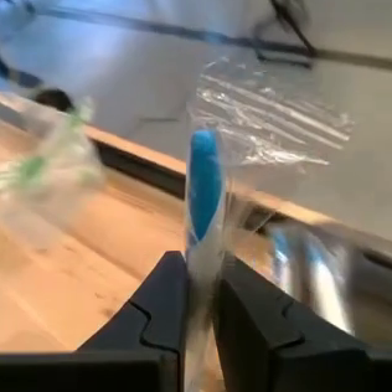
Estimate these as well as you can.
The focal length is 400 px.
(1) If I'm looking through this camera, how far away is the surface at (129, 331)?
Solution: It's about 6 centimetres away.
(2) If I'm looking through this camera, how far away is the surface at (292, 333)?
Solution: It's about 6 centimetres away.
(3) If I'm looking through this camera, how far away is the surface at (39, 14)?
Solution: It's about 301 centimetres away.
(4) If I'm looking through this camera, how far away is the surface at (298, 273)?
Solution: It's about 27 centimetres away.
(5) If I'm looking through this camera, how far away is the surface at (60, 14)?
Solution: It's about 290 centimetres away.
(6) If I'm looking through this camera, how far away is the surface at (150, 55)?
Solution: It's about 222 centimetres away.
